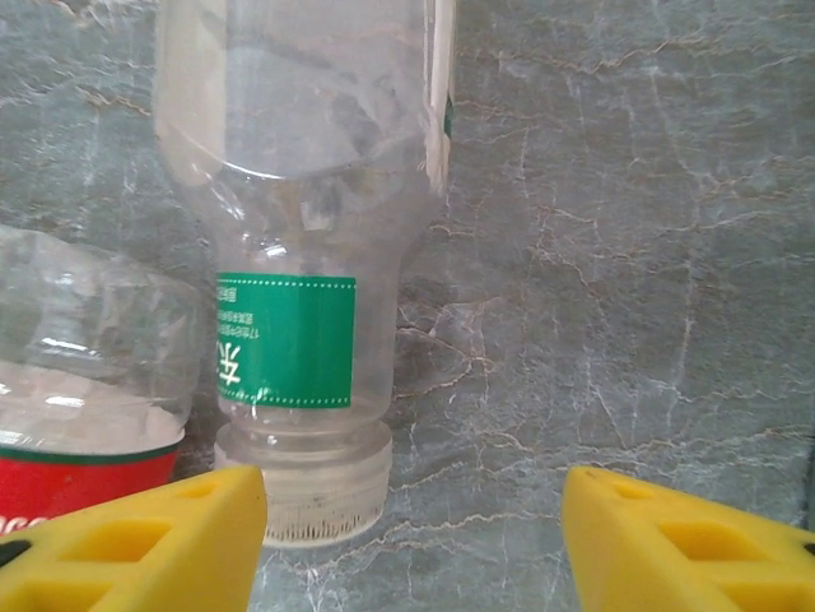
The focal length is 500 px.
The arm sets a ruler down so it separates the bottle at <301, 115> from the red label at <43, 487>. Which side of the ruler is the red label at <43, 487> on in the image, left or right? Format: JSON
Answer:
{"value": "left"}
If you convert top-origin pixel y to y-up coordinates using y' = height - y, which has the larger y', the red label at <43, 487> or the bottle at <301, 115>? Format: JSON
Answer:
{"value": "the bottle"}
